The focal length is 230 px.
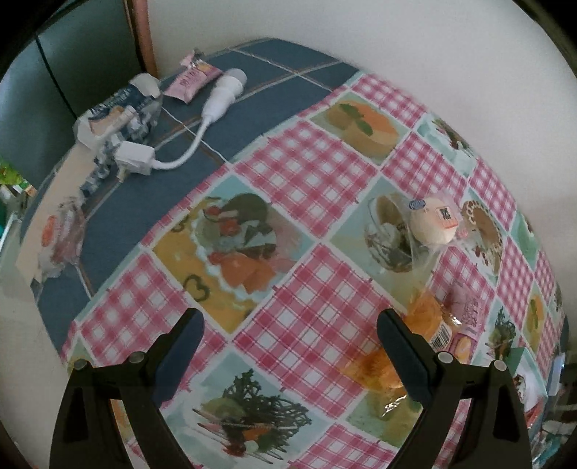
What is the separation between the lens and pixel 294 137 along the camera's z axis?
261mm

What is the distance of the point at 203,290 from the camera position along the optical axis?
184mm

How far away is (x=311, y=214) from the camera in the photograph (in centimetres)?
22.2

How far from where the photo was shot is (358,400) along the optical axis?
157mm

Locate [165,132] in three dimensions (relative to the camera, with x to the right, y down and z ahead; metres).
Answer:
(-0.165, -0.142, 0.250)

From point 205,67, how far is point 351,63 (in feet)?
0.994

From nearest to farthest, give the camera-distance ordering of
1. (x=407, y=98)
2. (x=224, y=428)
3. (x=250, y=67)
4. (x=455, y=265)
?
(x=224, y=428), (x=455, y=265), (x=407, y=98), (x=250, y=67)

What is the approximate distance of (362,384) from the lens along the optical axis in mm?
163

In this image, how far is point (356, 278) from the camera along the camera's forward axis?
202 millimetres

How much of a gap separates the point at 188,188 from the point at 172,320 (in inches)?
5.31

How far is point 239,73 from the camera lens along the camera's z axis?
0.266 meters

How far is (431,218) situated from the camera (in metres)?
0.191

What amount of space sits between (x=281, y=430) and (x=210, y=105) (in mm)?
367

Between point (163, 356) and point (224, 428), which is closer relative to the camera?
point (163, 356)

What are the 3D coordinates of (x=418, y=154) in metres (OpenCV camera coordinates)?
(0.190, -0.120, 0.275)

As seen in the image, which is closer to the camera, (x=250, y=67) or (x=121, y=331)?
(x=121, y=331)

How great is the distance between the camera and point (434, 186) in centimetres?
25.9

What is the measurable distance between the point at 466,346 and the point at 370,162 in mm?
238

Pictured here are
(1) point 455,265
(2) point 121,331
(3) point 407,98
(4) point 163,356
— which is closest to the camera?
(4) point 163,356

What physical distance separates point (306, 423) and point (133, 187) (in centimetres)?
30.8

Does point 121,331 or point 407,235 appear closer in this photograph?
point 121,331

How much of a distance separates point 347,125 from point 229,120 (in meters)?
0.161

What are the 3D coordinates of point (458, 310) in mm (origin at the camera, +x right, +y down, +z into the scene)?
(174, 74, 171)
